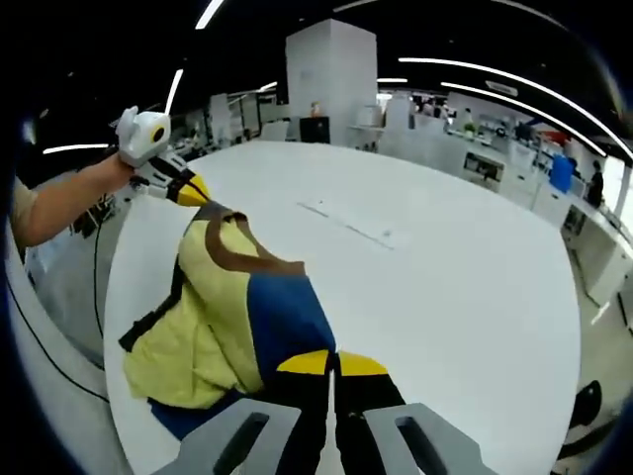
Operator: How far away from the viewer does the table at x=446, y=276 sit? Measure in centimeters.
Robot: 30.3 cm
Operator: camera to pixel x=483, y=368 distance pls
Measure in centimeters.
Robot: 17.5 cm
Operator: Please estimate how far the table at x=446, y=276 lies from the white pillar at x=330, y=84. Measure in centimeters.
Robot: 295.7 cm
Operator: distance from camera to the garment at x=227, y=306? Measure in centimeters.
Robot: 15.2 cm
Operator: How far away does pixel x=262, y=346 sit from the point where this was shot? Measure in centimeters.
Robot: 12.9 cm
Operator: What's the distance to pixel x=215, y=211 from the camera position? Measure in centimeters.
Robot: 23.3 cm
